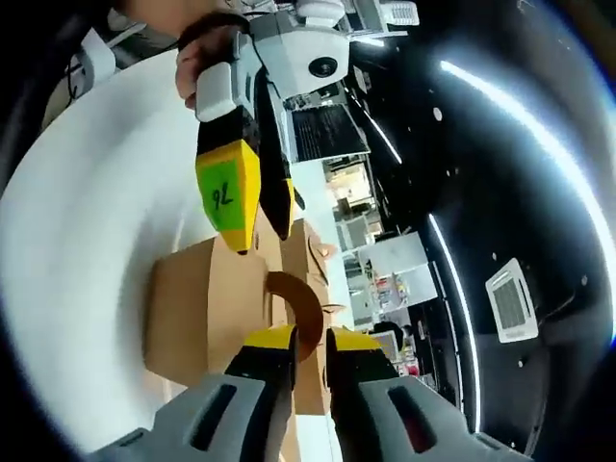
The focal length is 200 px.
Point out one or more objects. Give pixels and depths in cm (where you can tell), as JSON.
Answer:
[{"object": "table", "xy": [87, 221]}, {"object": "handle", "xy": [292, 294], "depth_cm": 15.0}, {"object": "laptop", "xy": [326, 130], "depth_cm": 64.3}, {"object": "box", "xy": [197, 308], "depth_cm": 9.8}]

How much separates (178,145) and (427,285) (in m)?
4.36

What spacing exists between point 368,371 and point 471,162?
302.1cm

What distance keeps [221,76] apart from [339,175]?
18.063 ft

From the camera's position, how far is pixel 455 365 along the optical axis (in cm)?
303.7

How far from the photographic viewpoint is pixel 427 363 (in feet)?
12.84

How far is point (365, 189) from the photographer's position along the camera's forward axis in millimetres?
5238

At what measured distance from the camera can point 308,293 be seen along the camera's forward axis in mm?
149

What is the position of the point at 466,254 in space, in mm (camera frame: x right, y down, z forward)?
(2575, 369, 2655)

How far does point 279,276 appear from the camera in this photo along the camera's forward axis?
0.16m

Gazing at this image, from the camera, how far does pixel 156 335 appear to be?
0.10 metres

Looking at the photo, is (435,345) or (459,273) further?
(435,345)

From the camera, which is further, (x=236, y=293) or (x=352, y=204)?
(x=352, y=204)

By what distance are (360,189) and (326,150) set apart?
492.4 centimetres

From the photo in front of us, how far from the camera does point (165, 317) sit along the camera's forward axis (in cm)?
10.6

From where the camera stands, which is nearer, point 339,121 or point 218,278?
point 218,278

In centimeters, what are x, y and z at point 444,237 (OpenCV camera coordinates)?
(257.2, 9.3, 334.6)

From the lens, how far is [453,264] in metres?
3.09
